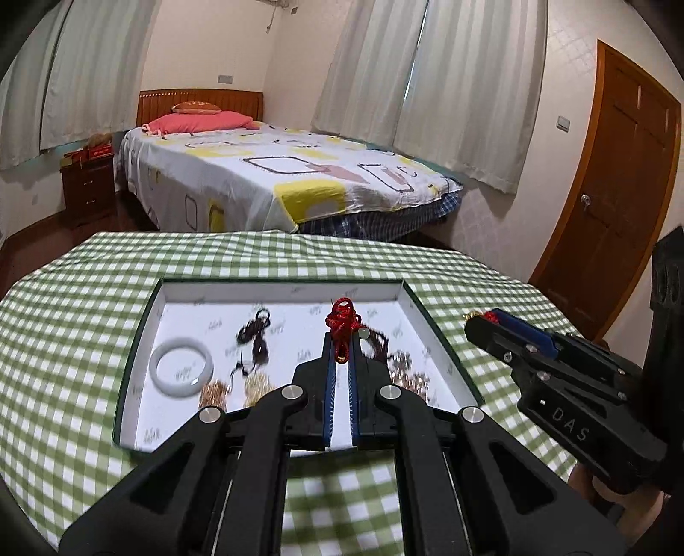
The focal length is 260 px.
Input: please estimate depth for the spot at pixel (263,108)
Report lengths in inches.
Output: around 91.6 inches
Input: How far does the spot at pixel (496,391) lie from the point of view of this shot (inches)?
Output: around 10.5 inches
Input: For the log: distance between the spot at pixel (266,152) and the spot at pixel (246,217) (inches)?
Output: around 17.5 inches
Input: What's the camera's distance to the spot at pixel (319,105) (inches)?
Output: around 73.7 inches
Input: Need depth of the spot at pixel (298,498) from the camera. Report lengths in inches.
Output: around 5.7 inches
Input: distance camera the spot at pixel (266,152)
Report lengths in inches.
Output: around 34.0 inches
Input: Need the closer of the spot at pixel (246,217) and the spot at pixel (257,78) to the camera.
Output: the spot at pixel (246,217)
